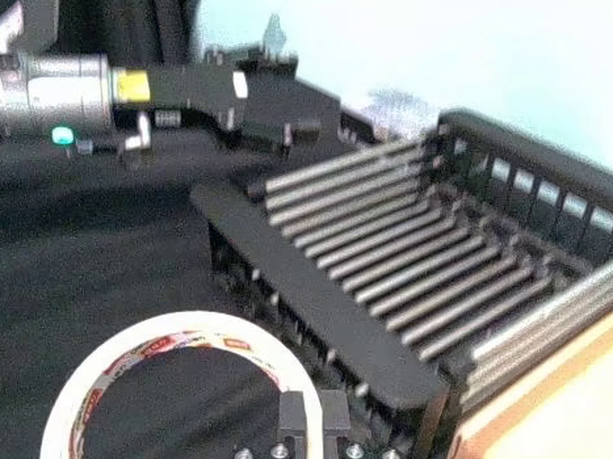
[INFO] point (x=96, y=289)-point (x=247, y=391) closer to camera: Point (x=247, y=391)
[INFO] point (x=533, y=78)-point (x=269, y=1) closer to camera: Point (x=533, y=78)
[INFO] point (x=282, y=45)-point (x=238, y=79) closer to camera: Point (x=238, y=79)
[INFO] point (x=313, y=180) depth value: 43.6 centimetres
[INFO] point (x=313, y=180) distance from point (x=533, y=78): 24.5 centimetres
